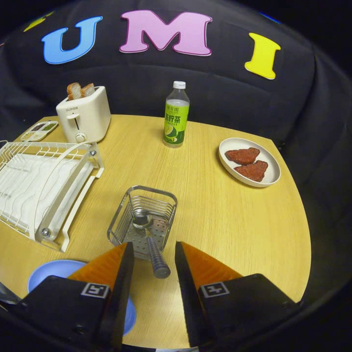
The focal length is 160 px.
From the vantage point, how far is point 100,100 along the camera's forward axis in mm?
399

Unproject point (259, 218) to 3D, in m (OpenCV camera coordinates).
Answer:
(0.183, 0.100, 0.300)

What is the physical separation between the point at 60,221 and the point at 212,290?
28.4 cm

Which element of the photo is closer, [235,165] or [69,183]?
[69,183]

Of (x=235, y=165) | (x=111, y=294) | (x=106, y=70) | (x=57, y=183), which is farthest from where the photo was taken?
(x=106, y=70)

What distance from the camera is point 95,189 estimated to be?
0.315 meters

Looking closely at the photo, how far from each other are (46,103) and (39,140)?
36.0cm

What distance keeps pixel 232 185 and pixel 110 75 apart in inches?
25.45

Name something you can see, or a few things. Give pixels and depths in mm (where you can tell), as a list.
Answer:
- white wire dish rack [36,183]
- bottle [176,117]: 377 mm
- small flat tray [39,130]: 450 mm
- blue plate [57,270]: 163 mm
- cream toaster [84,117]: 347 mm
- small wire basket [160,227]

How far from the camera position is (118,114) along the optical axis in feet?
2.103

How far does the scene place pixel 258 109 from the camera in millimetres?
608

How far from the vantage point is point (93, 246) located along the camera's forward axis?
22.5 centimetres

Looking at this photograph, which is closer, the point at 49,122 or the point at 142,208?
the point at 142,208

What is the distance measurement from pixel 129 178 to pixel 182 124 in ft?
0.679

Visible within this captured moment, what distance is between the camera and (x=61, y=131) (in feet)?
1.548

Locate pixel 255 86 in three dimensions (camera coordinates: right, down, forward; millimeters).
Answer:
(352, -437, 522)

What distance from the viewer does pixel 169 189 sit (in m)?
0.342

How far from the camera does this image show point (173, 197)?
21.2 cm
